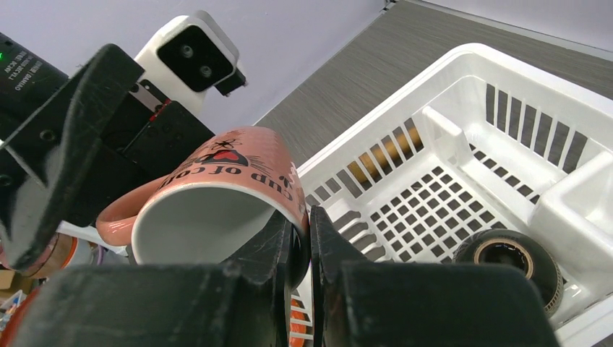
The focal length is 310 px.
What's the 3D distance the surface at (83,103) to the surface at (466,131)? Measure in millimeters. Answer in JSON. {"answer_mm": 495}
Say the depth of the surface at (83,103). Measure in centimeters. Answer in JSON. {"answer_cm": 15.5}
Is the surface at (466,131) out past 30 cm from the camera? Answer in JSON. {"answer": true}
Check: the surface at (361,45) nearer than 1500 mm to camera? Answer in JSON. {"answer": true}
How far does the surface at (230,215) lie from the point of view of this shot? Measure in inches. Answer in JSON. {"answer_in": 6.4}
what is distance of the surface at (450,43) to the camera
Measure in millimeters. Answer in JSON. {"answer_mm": 622}
